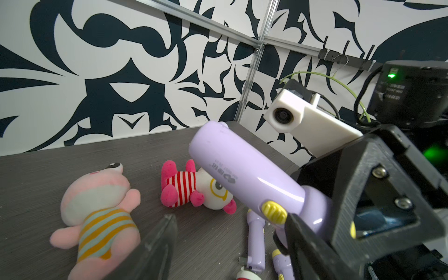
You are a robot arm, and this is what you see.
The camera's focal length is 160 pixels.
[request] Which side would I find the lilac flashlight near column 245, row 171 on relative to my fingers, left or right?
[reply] right
